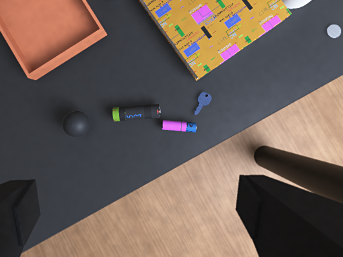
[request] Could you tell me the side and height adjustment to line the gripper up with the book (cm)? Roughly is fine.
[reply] Right: 10 cm, up: 8 cm
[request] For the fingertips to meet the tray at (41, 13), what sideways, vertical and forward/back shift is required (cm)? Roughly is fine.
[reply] Left: 15 cm, up: 8 cm, forward: 36 cm
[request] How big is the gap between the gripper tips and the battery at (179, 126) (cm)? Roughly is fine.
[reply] About 29 cm
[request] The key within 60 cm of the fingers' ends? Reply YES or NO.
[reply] YES
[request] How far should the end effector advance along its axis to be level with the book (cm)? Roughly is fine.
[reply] About 31 cm
